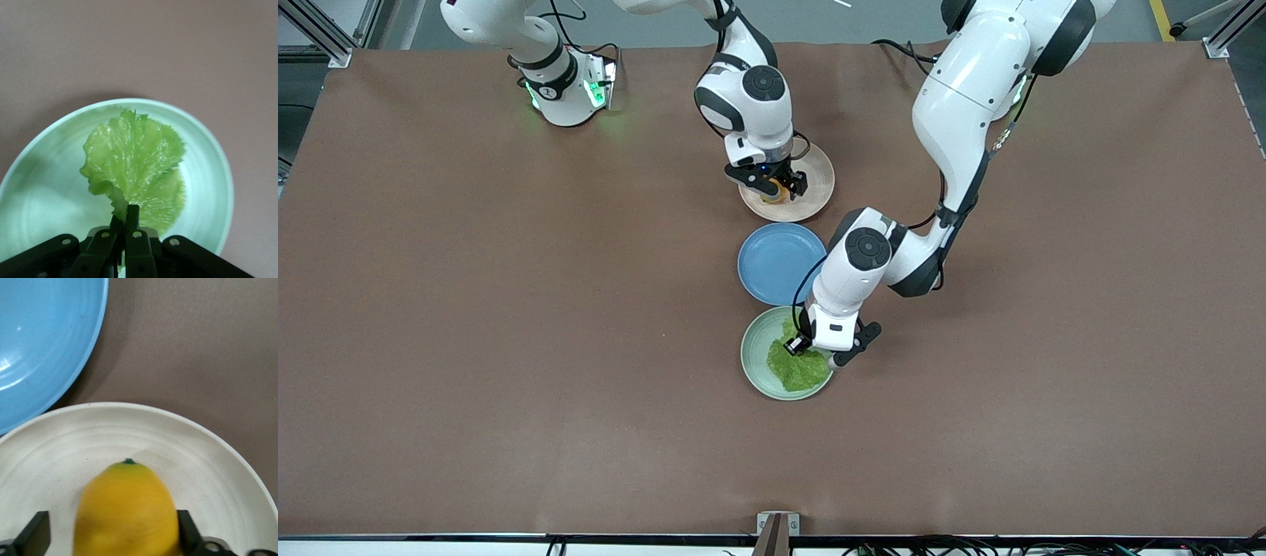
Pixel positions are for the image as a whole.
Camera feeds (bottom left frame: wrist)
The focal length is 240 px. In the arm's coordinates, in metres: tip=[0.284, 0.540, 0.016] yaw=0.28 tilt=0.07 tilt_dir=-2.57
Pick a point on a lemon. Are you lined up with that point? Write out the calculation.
Lemon: at (126, 522)
Going straight down, the gripper lands at: (113, 516)
Offset right in the image ≈ 0.012 m
Offset up in the image ≈ 0.017 m (measured parallel to the ground, though from here the point appears below the landing spot)
Image right, in the arm's axes = (cos(yaw), sin(yaw)) = (cos(0.28), sin(0.28)) = (0.961, 0.276)
Image up, in the arm's axes = (-sin(yaw), cos(yaw)) = (-0.276, 0.961)
Move = offset right × image right + offset up × image up = 0.012 × (0.961, 0.276) + 0.017 × (-0.276, 0.961) = (0.007, 0.020) m
Target = tip + move = (0.284, 0.540) + (0.007, 0.020) = (0.291, 0.560) m
Length of the move = √(0.007² + 0.020²) = 0.021 m
Lined up (within 0.02 m)? 0.021 ≥ 0.02, so no
